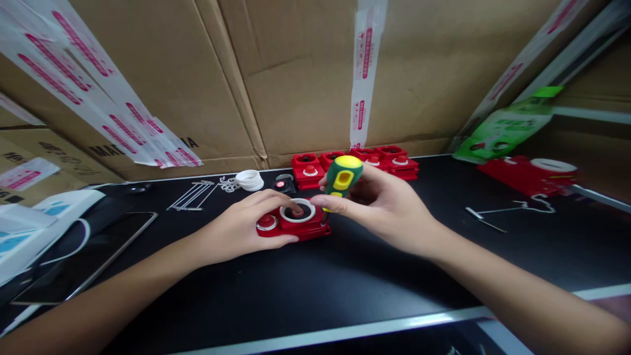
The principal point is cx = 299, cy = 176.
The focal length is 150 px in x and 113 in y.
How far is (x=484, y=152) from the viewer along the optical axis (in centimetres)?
38.9

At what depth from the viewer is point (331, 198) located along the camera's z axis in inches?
5.69

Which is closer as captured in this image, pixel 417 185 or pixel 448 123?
pixel 417 185

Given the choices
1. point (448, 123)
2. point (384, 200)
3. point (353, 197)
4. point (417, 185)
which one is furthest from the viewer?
point (448, 123)

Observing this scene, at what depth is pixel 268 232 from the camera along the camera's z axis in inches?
8.97

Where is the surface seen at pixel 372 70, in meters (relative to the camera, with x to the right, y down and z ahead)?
(0.138, -0.268, 0.293)

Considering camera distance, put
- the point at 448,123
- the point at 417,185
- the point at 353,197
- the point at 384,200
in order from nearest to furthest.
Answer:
the point at 384,200
the point at 353,197
the point at 417,185
the point at 448,123

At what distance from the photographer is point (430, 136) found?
16.96 inches

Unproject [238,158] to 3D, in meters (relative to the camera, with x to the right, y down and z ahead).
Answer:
(-0.167, -0.067, 0.418)

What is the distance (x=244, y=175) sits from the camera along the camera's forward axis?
0.354 meters

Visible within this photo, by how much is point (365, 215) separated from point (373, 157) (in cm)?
27.1

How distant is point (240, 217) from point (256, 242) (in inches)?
1.85

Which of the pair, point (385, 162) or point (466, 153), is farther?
point (466, 153)

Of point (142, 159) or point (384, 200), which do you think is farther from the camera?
point (142, 159)

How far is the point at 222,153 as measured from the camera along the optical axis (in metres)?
0.401

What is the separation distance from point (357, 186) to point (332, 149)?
0.886 feet

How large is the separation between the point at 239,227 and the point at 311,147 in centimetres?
31.5

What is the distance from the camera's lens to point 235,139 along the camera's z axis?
14.68 inches

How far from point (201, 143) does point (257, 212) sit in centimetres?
30.1

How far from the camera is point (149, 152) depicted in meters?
0.366

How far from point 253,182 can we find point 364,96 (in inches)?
13.67

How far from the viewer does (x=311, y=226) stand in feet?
0.741

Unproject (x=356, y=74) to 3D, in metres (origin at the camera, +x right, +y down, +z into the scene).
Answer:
(0.107, -0.260, 0.294)
